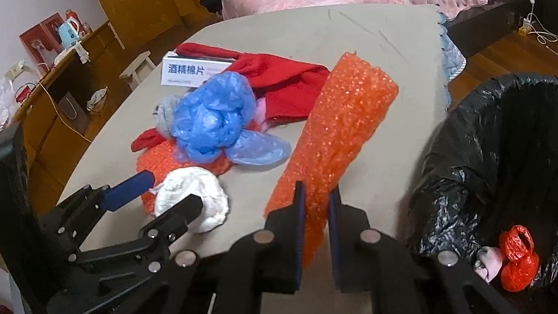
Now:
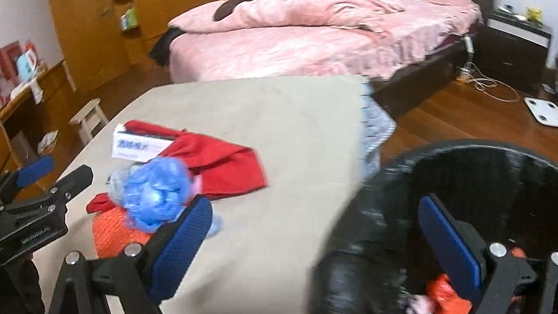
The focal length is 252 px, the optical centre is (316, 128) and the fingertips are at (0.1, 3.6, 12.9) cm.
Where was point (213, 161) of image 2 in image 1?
[280, 80]
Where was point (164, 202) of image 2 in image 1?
[221, 125]
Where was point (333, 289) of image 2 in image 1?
[434, 221]
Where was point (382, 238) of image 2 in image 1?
[481, 168]
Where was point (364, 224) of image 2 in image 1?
[464, 148]
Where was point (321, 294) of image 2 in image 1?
[417, 228]
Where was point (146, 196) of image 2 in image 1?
[200, 120]
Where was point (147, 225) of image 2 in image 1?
[200, 154]
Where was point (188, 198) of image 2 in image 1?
[251, 121]
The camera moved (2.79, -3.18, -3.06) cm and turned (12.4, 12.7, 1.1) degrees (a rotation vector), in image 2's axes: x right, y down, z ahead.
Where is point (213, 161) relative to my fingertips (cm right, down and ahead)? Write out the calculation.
Match in image 1: (280, 80)
Lens distortion: too large to triangulate
Depth by eye ≈ 27.7 cm
Right of the camera ≈ -12.0 cm
Down from the camera ≈ 3.9 cm
From the fingertips = (right, down, depth) - fingertips = (-12.0, 3.9, 27.7) - (0.1, 3.6, 12.9) = (-12.1, 0.3, 14.8) cm
Would the fingertips close on that exact spot? no
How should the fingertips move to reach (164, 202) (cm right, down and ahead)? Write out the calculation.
Match in image 1: (221, 125)
Lens distortion: too large to triangulate
Depth by eye ≈ 20.6 cm
Right of the camera ≈ -14.8 cm
Down from the camera ≈ 7.2 cm
From the fingertips = (right, down, depth) - fingertips = (-14.8, 7.2, 20.6) - (0.1, 3.6, 12.9) = (-14.9, 3.6, 7.7) cm
Would the fingertips close on that exact spot? no
